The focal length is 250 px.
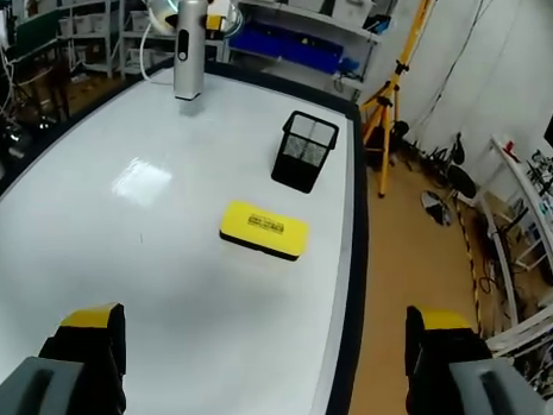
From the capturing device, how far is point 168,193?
13.58 inches

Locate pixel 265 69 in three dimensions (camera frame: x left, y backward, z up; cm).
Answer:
(9.1, -211.1, 129.9)

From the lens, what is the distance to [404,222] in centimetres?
163.3

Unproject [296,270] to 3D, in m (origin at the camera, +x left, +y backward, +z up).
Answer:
(-0.026, -0.314, -0.081)

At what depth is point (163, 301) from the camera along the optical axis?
0.246 metres

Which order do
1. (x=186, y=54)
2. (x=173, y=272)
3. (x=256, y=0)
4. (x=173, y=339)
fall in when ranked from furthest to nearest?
(x=256, y=0) > (x=186, y=54) > (x=173, y=272) > (x=173, y=339)

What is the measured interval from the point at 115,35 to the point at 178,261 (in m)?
2.826

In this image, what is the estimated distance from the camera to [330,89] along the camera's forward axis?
2.115 metres

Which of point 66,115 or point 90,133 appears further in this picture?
point 66,115

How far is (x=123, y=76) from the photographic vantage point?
2.065 meters

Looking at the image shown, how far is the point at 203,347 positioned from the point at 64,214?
27.4 centimetres

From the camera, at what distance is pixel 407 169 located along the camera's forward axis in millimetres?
2134

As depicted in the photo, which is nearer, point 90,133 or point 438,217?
point 90,133

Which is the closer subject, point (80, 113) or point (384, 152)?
point (80, 113)

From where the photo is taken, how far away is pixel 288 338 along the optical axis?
0.834ft

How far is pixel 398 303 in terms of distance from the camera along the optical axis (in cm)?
120.0

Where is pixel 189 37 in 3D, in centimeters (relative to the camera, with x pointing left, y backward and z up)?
(13.6, -31.6, 27.2)

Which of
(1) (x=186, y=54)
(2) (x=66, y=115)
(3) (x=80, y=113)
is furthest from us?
(2) (x=66, y=115)

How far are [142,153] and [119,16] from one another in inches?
95.51

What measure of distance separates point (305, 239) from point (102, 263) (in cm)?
26.0

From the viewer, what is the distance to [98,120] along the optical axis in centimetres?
41.5

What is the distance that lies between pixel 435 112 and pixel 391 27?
111.3 centimetres

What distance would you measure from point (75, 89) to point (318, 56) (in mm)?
2543
